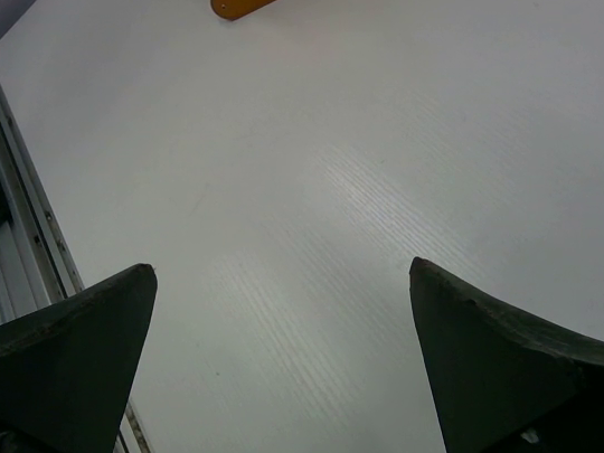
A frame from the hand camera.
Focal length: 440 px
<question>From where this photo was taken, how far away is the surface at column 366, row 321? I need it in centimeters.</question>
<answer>Depth: 31.0 cm.</answer>
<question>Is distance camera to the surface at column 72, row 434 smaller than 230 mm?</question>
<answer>Yes.</answer>
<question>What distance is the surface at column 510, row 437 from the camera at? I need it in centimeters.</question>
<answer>Roughly 8.0 cm.</answer>
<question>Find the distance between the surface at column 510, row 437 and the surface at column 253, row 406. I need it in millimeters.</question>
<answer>They're about 271 mm apart.</answer>
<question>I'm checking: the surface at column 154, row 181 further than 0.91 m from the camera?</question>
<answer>No.</answer>
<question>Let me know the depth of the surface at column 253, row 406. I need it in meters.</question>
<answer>Depth: 0.324 m.</answer>
